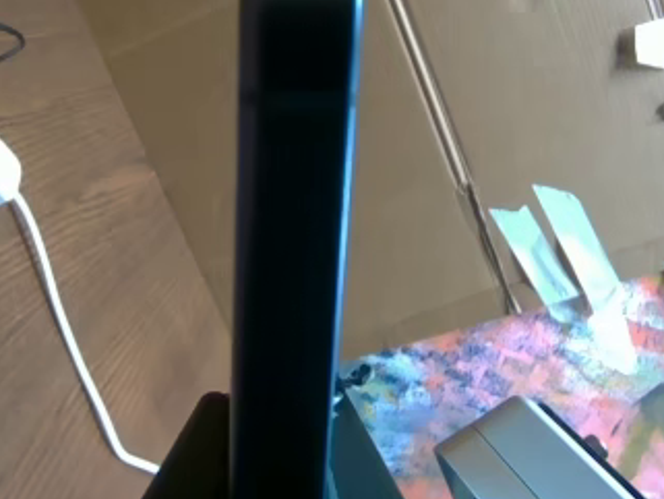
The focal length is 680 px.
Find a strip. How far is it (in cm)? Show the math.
Location: (518, 224)
Edge pixels: (509, 211), (563, 302)
Apparent size = √((563 - 509)² + (302 - 211)²) = 106 px
True size ≈ 16.5 cm
Depth = focal length × true size / apparent size = 680 × 16.5 / 106 = 105.8 cm
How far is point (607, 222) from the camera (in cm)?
96.8
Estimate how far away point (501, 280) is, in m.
1.019
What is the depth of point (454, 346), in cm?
106.8
